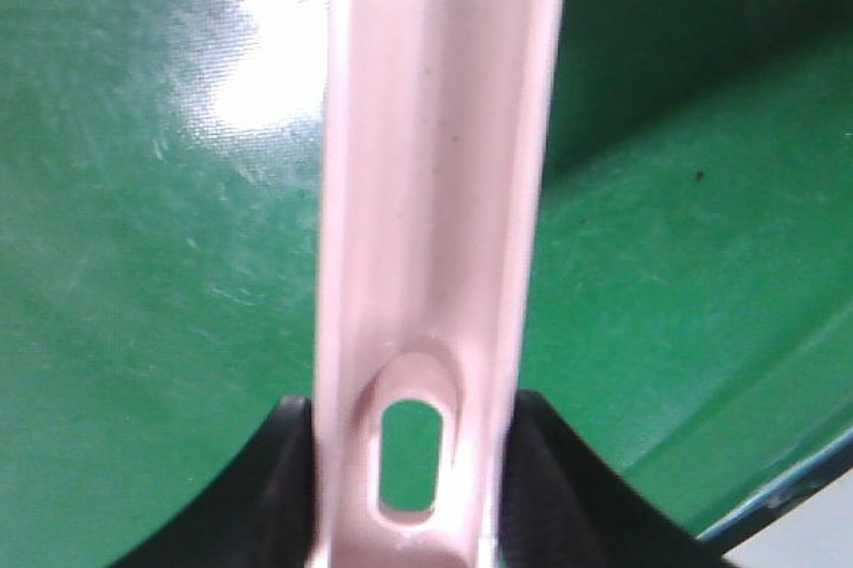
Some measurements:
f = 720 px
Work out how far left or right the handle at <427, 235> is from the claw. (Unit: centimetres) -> right: 0.3 cm
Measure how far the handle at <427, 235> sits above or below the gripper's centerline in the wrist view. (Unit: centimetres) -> up: 3.3 cm
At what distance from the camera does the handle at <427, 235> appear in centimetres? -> about 11.8 cm
